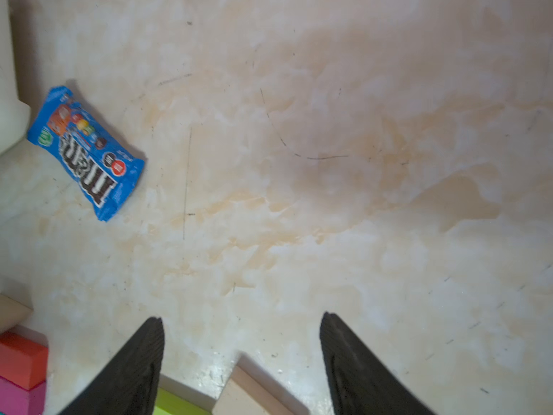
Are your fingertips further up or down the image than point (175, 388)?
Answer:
Up.
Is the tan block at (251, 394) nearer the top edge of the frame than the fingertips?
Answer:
No.
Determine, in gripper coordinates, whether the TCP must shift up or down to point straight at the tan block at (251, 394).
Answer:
Down.
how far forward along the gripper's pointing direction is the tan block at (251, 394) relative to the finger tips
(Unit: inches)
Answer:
1.2 in.
